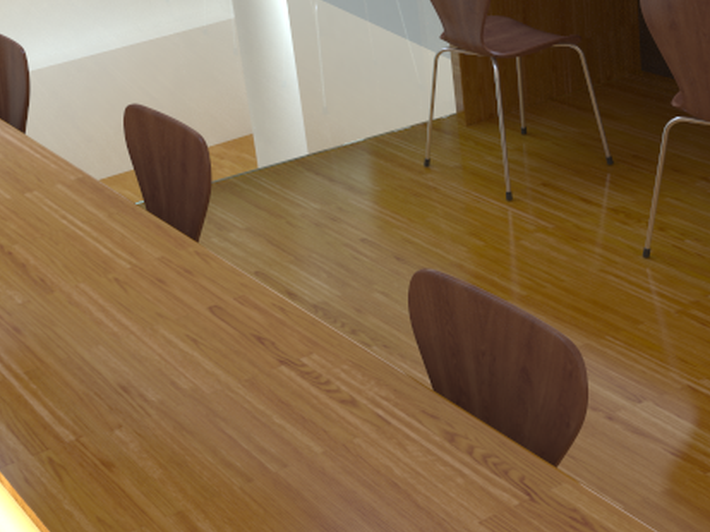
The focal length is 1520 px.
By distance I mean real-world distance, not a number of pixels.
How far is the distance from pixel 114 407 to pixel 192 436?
0.51ft

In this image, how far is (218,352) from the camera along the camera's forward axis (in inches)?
85.0

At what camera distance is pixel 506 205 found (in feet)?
13.7

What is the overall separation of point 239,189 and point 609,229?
1.18m

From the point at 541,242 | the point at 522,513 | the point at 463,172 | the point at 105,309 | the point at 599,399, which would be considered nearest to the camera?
the point at 522,513

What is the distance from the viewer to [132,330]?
7.43 feet

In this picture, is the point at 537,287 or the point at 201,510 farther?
the point at 537,287

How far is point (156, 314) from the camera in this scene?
2.31 metres

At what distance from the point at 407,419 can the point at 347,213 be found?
2.36 meters

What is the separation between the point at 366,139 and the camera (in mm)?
4815

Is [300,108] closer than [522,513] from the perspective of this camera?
No

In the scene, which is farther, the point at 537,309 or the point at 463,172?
the point at 463,172

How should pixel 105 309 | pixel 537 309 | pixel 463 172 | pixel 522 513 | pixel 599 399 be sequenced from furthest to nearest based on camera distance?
pixel 463 172 > pixel 537 309 > pixel 599 399 > pixel 105 309 > pixel 522 513

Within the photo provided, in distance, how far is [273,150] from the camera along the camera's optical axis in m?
4.67

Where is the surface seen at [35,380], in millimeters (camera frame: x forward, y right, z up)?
(2150, -451, -161)

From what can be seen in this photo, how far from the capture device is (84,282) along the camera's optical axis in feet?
8.06

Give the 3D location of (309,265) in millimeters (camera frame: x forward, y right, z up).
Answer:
(3949, -118, 3)

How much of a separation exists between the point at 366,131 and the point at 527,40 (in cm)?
72

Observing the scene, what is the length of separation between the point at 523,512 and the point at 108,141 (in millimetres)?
2935

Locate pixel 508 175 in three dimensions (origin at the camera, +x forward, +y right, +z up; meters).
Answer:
(4.17, 0.42, 0.25)

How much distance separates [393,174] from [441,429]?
8.72 feet

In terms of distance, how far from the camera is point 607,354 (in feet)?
10.8

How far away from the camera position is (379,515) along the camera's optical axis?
1.73 m
